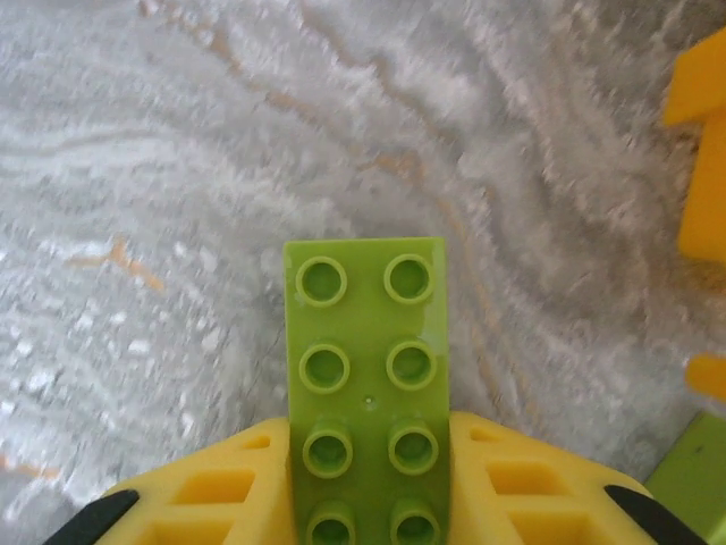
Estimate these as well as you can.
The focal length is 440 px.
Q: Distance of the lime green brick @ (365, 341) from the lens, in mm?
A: About 82mm.
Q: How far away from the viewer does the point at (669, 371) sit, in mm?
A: About 97mm.
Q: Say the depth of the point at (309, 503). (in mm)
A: About 83mm.
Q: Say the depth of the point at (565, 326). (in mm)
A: About 96mm.
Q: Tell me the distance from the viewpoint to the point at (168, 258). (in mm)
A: About 94mm.
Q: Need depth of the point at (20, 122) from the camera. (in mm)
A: About 93mm.
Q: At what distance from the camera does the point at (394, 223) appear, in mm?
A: About 95mm.
